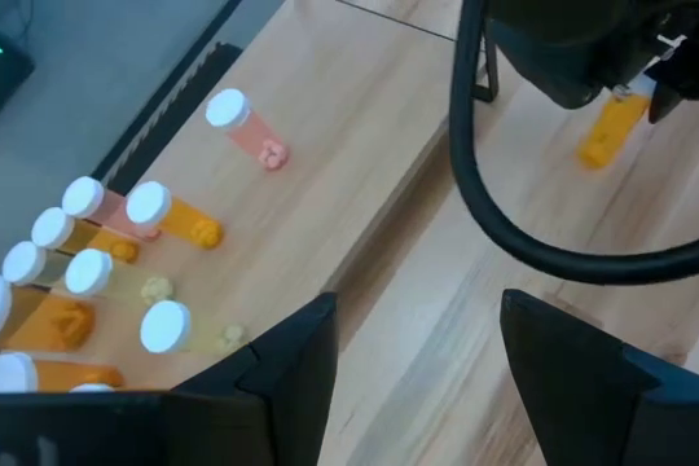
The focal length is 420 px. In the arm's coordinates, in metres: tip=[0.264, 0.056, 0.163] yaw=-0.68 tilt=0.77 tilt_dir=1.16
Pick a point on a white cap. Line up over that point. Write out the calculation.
White cap: at (165, 324)
Going straight down, the gripper lands at: (467, 368)
Offset right in the image: about -0.145 m
Offset up in the image: about 0.017 m
Image right, in the arm's axes = (cos(yaw), sin(yaw)) = (cos(-0.68), sin(-0.68)) = (0.778, -0.629)
Image up, in the arm's axes = (-sin(yaw), cos(yaw)) = (0.629, 0.778)
Move = offset right * image right + offset up * image up = -0.145 * (0.778, -0.629) + 0.017 * (0.629, 0.778) = (-0.102, 0.104) m
New position = tip + move = (0.264, 0.056) + (-0.102, 0.104) = (0.162, 0.160) m
Distance to move = sqrt((-0.102)^2 + 0.104^2) = 0.146 m
Lined up already (within 0.02 m)? 0.146 >= 0.02, so no
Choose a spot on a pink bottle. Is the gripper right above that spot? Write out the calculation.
Pink bottle: at (231, 115)
Going straight down, the gripper lands at: (467, 368)
Offset right in the image: about -0.122 m
Offset up in the image: about 0.139 m
Image right, in the arm's axes = (cos(yaw), sin(yaw)) = (cos(-0.68), sin(-0.68)) = (0.778, -0.629)
Image up, in the arm's axes = (-sin(yaw), cos(yaw)) = (0.629, 0.778)
Move = offset right * image right + offset up * image up = -0.122 * (0.778, -0.629) + 0.139 * (0.629, 0.778) = (-0.007, 0.185) m
New position = tip + move = (0.264, 0.056) + (-0.007, 0.185) = (0.257, 0.241) m
Distance to move = sqrt((-0.007)^2 + 0.185^2) = 0.185 m
Lined up (within 0.02 m)? 0.185 >= 0.02, so no
